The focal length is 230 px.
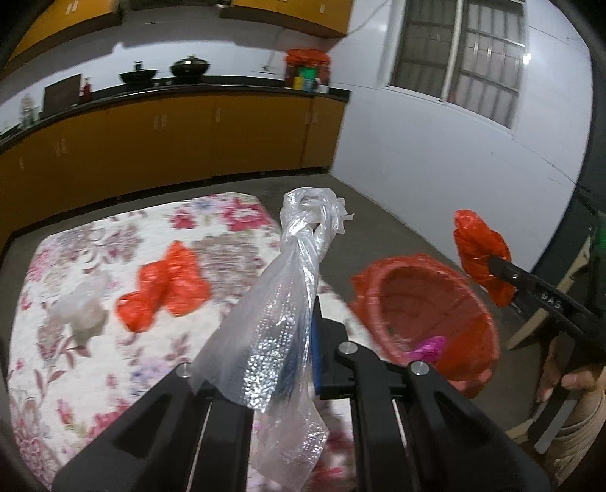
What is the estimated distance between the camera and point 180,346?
0.738ft

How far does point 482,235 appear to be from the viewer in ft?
0.580

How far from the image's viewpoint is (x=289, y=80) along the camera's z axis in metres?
1.799

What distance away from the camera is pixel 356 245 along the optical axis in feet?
4.397

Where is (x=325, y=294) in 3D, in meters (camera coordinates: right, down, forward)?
(0.033, 0.068, 0.327)

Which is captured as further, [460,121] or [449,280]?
[460,121]

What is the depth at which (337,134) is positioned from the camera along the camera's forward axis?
1.971 m

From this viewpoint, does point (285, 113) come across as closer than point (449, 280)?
No

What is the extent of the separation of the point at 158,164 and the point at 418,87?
6.745 ft

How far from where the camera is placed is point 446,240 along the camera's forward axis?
138.5 cm

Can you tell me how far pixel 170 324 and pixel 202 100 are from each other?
151.6cm

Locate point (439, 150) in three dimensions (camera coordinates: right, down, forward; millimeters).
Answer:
(922, -647, 1269)

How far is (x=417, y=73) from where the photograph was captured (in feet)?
4.363

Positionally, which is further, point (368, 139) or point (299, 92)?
point (368, 139)

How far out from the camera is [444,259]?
137.8 cm

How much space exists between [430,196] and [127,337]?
1709 millimetres

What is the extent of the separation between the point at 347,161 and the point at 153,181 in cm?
162.7
